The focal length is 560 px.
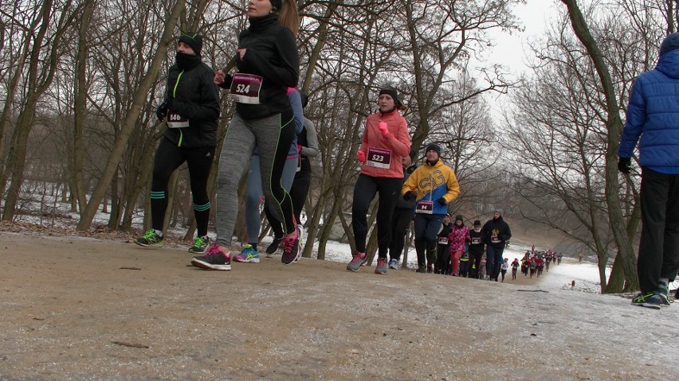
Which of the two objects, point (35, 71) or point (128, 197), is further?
point (128, 197)

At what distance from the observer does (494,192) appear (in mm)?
34156

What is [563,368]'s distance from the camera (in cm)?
228

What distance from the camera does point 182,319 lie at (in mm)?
2490

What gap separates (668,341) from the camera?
2.99 m

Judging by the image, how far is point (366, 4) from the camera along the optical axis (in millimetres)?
9484

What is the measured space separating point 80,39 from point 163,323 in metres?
16.5

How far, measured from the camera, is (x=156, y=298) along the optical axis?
2.88 meters

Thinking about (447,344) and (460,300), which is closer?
(447,344)

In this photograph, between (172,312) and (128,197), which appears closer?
(172,312)

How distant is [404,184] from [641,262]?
4.26 meters

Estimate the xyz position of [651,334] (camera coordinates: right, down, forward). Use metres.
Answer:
(1.76, 0.81, 3.16)

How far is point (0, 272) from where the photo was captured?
3.25 m

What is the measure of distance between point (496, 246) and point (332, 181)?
765 cm

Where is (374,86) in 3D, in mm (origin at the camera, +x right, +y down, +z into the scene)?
(863, -2540, 13656)

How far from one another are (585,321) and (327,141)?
19.0 m

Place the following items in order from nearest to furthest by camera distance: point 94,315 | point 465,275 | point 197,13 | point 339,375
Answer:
1. point 339,375
2. point 94,315
3. point 197,13
4. point 465,275

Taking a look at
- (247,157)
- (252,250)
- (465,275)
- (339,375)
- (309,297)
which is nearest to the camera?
(339,375)

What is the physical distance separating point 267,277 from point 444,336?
180 cm

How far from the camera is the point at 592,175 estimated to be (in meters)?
23.3

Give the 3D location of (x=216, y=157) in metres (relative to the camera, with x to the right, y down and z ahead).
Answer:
(-4.98, -1.32, 22.70)

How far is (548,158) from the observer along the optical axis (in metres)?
23.6

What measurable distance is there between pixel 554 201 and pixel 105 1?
20.9 meters
